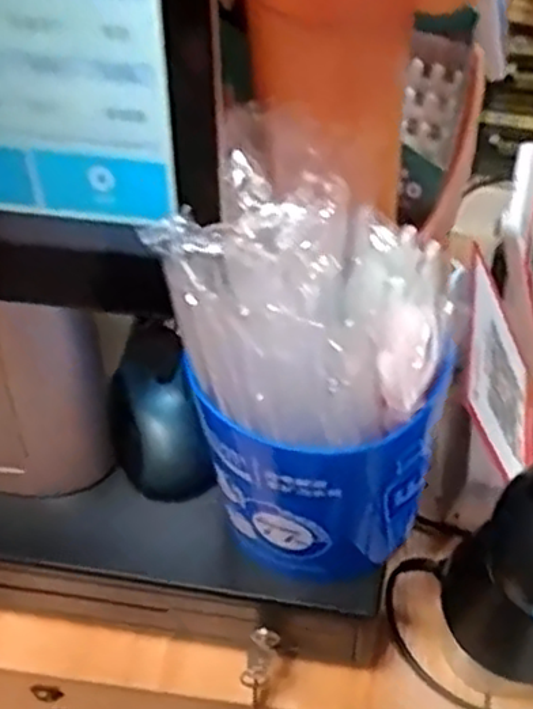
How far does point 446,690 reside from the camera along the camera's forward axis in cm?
49.3

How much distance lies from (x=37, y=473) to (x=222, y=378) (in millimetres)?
209

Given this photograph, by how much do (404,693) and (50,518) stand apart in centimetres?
24.5

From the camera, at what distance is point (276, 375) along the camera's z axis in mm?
320

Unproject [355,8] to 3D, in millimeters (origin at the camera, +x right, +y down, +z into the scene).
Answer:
(30, -107, 293)

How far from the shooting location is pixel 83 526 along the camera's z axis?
0.490 m

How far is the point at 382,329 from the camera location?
331mm

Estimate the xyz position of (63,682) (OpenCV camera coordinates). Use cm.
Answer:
(-13.8, 22.2, 53.5)

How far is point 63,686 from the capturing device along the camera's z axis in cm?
53.8

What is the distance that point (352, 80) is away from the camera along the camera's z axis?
1.022 feet

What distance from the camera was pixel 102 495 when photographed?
0.488 m

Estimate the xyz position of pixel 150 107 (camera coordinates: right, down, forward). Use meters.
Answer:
(-0.039, -0.082, 0.319)

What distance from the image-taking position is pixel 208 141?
31.9 centimetres

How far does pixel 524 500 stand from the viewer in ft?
1.307

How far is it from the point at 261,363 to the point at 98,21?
0.122 m
